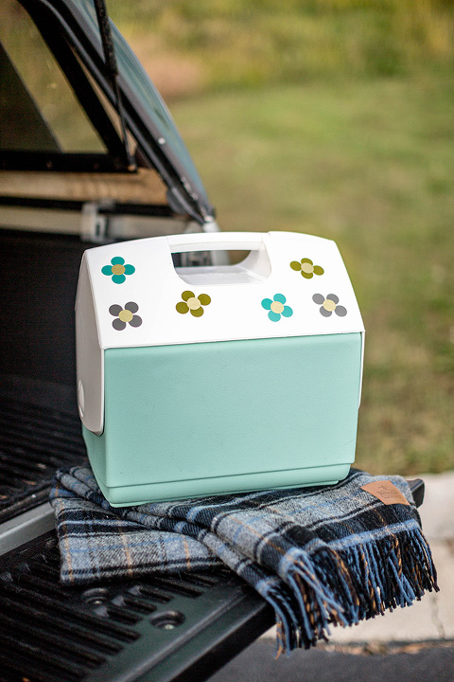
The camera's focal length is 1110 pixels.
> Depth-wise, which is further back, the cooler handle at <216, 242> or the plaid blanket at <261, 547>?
the cooler handle
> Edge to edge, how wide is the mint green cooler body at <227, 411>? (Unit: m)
0.35 m
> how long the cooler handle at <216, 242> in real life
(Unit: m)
0.13 m
